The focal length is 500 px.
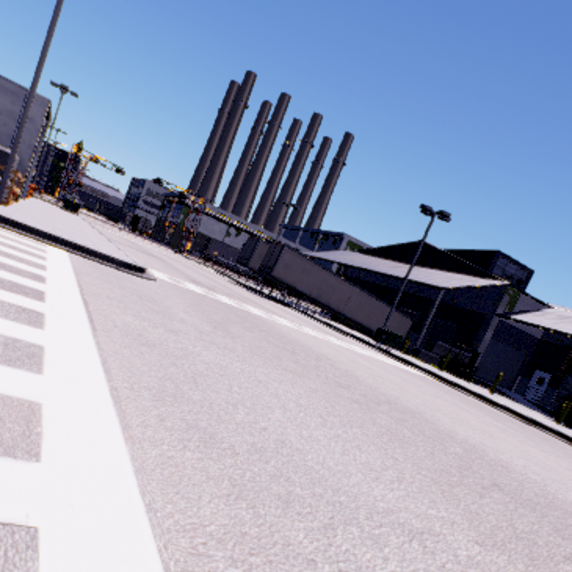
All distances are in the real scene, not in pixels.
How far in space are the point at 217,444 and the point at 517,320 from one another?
128ft

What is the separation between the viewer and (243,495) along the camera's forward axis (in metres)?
2.99

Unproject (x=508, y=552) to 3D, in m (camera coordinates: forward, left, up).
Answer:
(3.94, -1.83, -2.21)

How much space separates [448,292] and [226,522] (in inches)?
1789

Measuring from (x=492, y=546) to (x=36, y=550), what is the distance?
362cm

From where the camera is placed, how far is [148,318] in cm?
813

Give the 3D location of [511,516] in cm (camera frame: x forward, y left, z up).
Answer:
(510, -237, -245)

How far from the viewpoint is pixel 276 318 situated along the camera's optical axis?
2111 cm

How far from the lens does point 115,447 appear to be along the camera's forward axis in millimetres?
2941

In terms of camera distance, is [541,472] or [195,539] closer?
[195,539]

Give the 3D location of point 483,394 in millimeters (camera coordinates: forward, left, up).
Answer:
(23513, -9209, -5221)

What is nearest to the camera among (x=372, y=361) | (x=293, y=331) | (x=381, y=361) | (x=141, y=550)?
(x=141, y=550)

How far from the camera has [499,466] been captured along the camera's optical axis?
7.77 m

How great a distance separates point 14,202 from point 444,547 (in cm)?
2289

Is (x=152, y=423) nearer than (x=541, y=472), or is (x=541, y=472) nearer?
(x=152, y=423)

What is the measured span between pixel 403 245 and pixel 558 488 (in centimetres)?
4671

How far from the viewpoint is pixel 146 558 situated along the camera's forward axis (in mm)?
1987

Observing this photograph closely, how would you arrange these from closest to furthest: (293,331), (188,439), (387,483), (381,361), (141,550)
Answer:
1. (141,550)
2. (188,439)
3. (387,483)
4. (293,331)
5. (381,361)

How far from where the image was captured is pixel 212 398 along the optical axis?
4927 millimetres

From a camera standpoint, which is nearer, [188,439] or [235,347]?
[188,439]

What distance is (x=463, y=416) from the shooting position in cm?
1297

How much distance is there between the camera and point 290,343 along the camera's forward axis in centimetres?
1335

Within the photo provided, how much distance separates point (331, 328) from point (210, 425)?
29.3 meters
